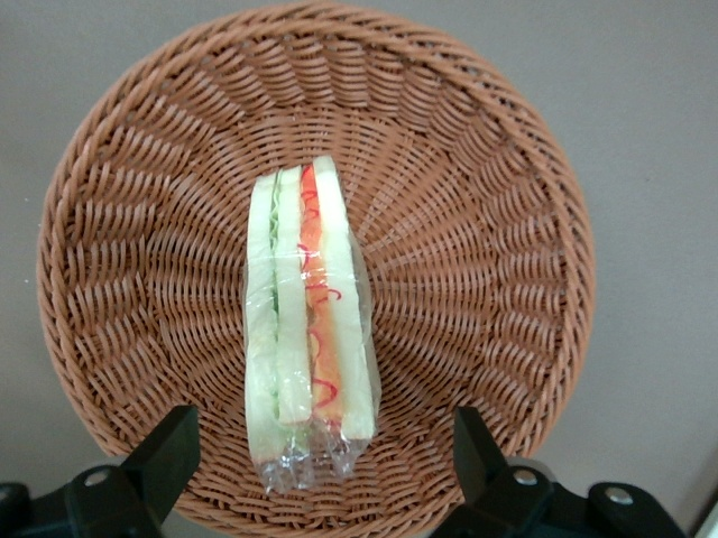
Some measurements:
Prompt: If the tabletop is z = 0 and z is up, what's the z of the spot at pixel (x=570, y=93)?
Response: It's 0.0 inches up.

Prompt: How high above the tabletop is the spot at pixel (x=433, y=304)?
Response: It's 0.7 inches up.

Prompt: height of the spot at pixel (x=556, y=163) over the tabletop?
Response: It's 2.4 inches up.

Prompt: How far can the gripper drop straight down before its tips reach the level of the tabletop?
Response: The tips are 4.9 inches up.

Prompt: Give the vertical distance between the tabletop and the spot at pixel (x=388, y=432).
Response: It's 0.6 inches up.

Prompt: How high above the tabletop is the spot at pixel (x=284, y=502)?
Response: It's 1.7 inches up.

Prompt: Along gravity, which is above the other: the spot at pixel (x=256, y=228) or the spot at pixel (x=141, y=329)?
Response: It's the spot at pixel (x=256, y=228).

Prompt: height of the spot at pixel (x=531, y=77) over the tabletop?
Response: Its height is 0.0 inches.

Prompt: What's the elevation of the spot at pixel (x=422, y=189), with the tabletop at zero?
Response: It's 0.6 inches up.

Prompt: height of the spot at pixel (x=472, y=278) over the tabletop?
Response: Its height is 0.7 inches.

